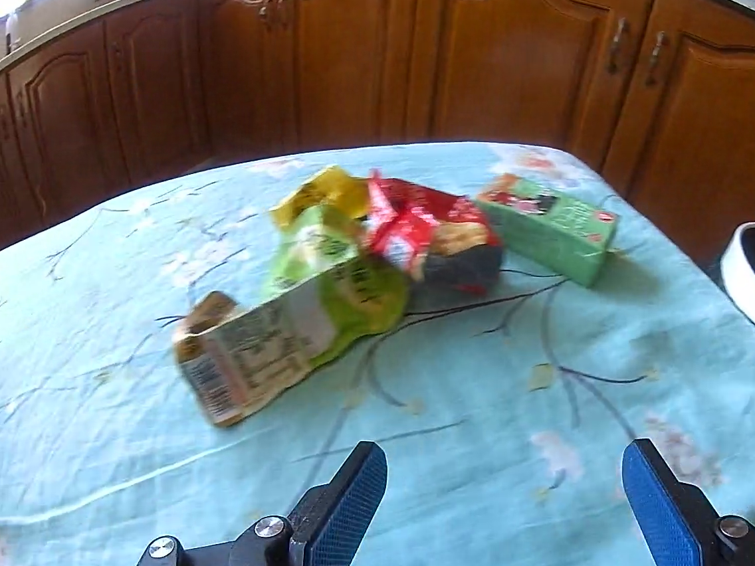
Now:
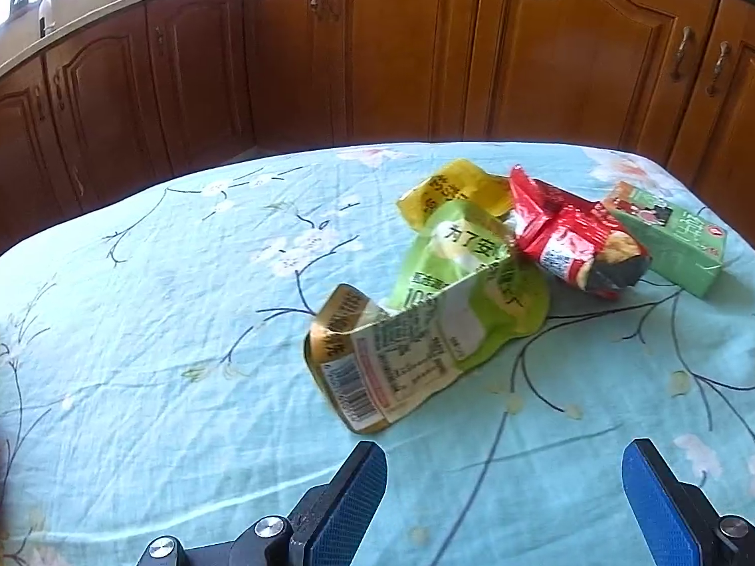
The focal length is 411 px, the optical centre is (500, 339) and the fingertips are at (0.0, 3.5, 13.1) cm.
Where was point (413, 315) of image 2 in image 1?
[256, 316]
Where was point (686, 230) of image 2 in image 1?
[569, 217]
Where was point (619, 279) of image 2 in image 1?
[474, 271]
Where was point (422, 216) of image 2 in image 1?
[291, 223]
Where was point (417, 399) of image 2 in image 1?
[270, 395]
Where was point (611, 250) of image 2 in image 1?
[456, 242]
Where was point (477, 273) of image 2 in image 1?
[320, 274]
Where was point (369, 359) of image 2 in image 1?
[224, 358]
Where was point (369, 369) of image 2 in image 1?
[225, 367]
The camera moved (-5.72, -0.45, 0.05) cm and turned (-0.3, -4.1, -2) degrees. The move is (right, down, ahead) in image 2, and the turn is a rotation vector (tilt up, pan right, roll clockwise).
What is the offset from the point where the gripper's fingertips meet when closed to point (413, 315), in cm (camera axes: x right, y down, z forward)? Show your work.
Same point in image 1: (256, 316)
Lens distortion: too large to triangulate
Estimated depth ≈ 15.5 cm
Right of the camera = (x - centre x) · depth / focal length = (413 - 500) · 15.5 / 411 = -3.3 cm
Down from the camera = (y - centre y) · depth / focal length = (315 - 339) · 15.5 / 411 = -0.9 cm
Offset = (right, down, depth) - fingertips = (-3.3, -0.9, 15.5) - (0.0, 3.5, 13.1) = (-3.3, -4.4, 2.4) cm
Between the fingers? no
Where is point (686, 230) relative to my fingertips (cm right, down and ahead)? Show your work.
Same point in image 1: (569, 217)
Lens distortion: too large to triangulate
Estimated depth ≈ 24.0 cm
Right of the camera ≈ 12.0 cm
Down from the camera ≈ -7.1 cm
Offset = (right, down, depth) - fingertips = (12.0, -7.1, 24.0) - (0.0, 3.5, 13.1) = (12.0, -10.6, 10.9) cm
Between the fingers? no
